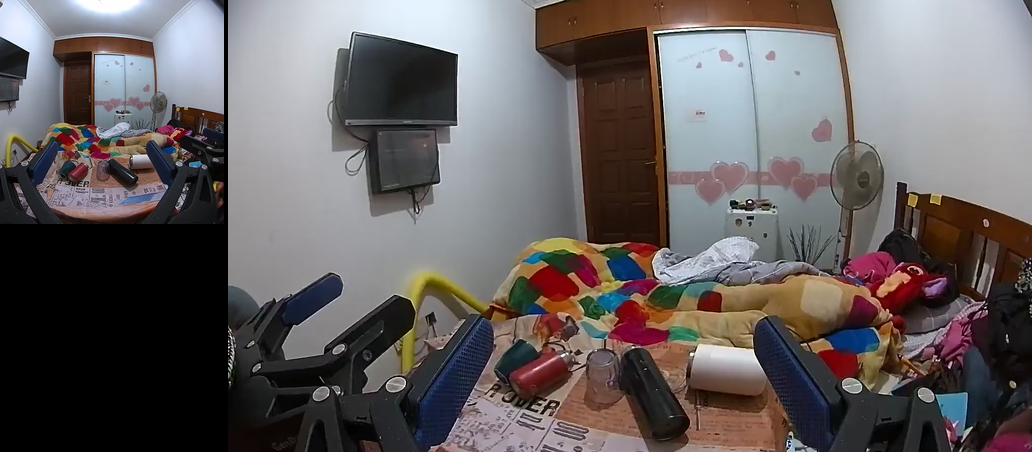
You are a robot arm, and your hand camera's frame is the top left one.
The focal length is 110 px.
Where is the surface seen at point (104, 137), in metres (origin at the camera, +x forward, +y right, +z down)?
(1.156, -0.085, 0.289)

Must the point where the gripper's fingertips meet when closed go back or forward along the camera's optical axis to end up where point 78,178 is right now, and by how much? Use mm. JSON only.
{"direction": "forward", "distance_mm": 281}

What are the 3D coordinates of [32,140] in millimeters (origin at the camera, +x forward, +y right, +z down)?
(1405, -1364, 497)

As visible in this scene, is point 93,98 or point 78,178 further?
point 93,98

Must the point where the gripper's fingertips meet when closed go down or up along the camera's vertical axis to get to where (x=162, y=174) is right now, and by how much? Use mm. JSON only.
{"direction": "down", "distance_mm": 21}

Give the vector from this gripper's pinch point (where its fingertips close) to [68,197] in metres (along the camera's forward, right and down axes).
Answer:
(0.184, -0.161, 0.338)

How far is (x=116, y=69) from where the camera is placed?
2.321 metres

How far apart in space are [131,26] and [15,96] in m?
2.514

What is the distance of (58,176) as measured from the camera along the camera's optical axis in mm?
437

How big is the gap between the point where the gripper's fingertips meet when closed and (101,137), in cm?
110.2

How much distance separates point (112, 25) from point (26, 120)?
8.190 feet

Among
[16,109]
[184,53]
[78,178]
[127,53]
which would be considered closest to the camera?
[78,178]

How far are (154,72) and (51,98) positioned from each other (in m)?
2.646

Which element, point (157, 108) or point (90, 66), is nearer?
point (157, 108)

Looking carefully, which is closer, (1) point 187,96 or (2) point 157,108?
(1) point 187,96

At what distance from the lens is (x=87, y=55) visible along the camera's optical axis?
239.8 centimetres

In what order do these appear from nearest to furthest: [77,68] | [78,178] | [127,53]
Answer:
[78,178]
[127,53]
[77,68]

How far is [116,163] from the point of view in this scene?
0.512 metres

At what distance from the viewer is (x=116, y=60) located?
229.0cm

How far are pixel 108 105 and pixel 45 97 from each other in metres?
1.443

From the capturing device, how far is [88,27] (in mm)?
1748

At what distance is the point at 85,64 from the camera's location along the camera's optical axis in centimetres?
280.1

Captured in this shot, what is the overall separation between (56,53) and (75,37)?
633 mm

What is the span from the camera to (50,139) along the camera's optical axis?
87.5 cm

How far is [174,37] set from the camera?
4.319 feet

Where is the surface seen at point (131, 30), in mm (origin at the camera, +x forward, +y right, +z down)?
(1914, 498, -1892)

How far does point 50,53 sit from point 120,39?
5.705ft
